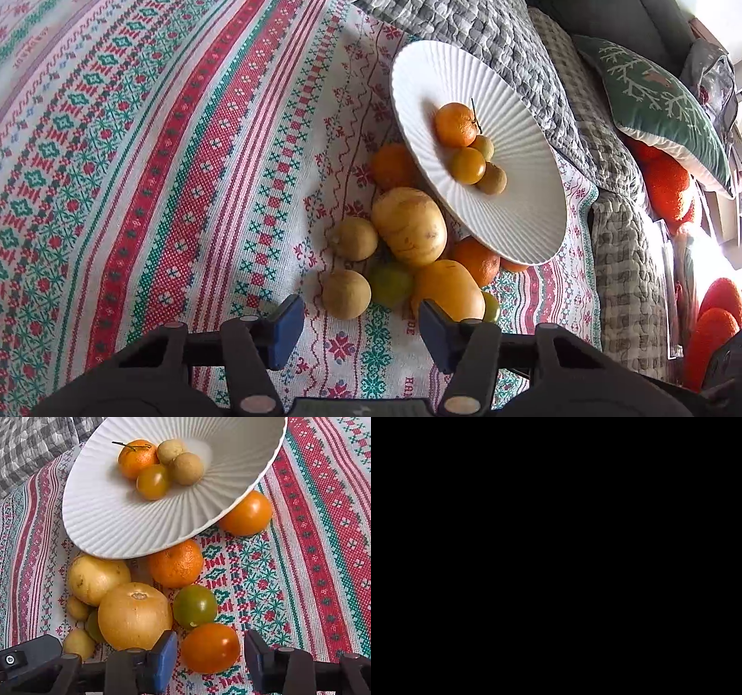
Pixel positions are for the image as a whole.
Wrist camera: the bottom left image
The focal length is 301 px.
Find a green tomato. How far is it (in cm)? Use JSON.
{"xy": [195, 606], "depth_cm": 18.2}
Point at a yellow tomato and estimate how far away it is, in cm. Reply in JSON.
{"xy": [153, 482], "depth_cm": 23.1}
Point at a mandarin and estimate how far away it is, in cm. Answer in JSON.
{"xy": [137, 458], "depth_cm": 24.0}
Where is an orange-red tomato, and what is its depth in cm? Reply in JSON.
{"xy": [210, 649], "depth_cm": 16.6}
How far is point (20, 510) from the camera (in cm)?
35.9
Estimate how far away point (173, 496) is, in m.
0.239
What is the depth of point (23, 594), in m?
0.278
